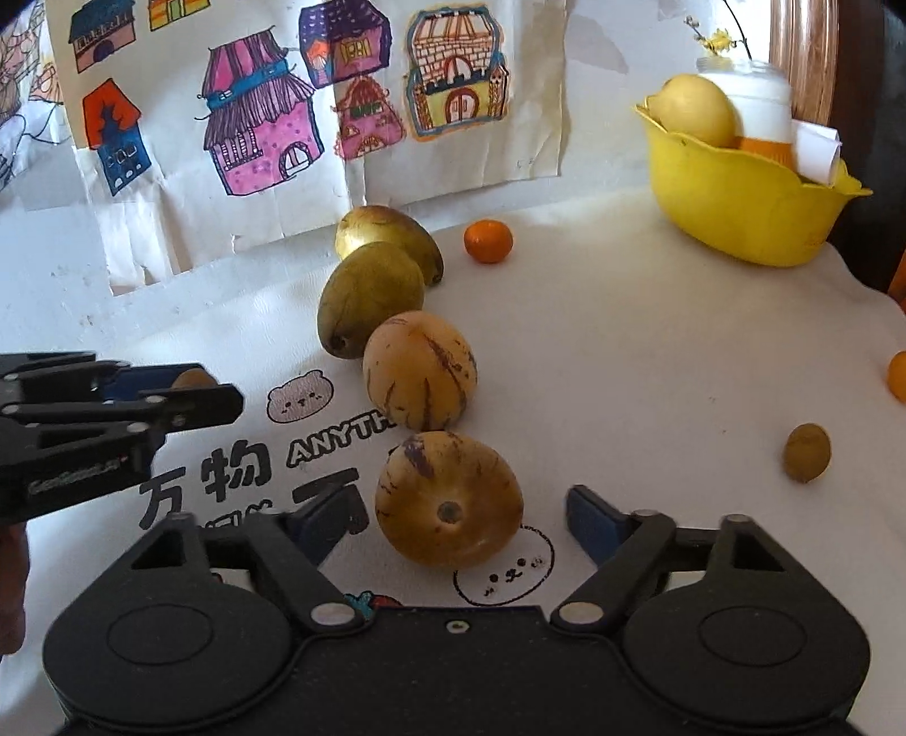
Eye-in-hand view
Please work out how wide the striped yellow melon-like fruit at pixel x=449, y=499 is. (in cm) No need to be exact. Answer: 5
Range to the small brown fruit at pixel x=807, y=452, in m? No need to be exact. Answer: 0.14
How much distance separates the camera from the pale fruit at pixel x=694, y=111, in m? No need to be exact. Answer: 0.20
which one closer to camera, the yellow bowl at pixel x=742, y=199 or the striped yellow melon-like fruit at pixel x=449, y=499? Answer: striped yellow melon-like fruit
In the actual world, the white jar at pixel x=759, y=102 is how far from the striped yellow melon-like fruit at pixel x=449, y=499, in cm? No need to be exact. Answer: 32
